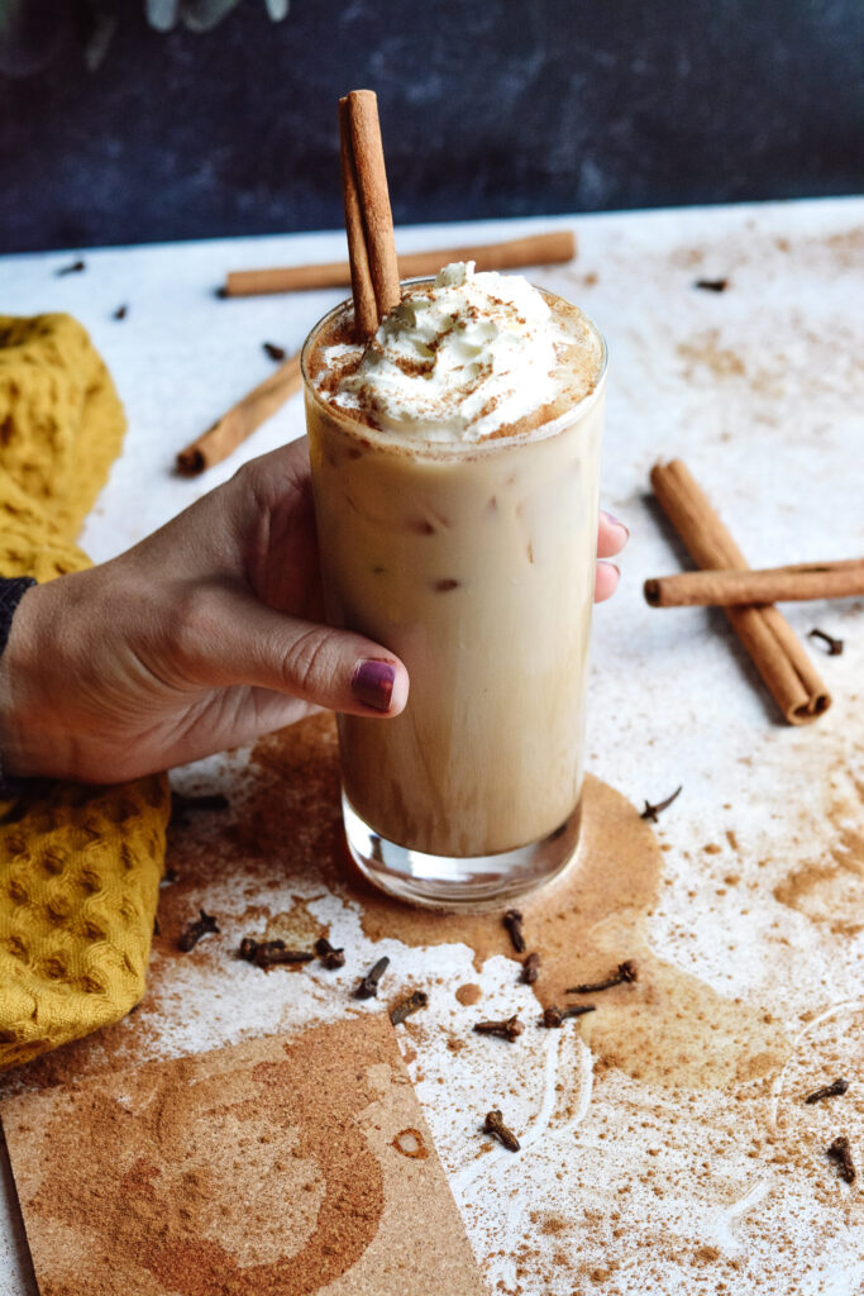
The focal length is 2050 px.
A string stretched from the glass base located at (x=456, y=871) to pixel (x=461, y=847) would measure 0.4 inches.
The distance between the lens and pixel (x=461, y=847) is 21.1 inches.
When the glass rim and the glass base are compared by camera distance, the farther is the glass base.
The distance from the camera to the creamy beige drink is 18.7 inches.
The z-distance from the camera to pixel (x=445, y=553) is 18.6 inches.
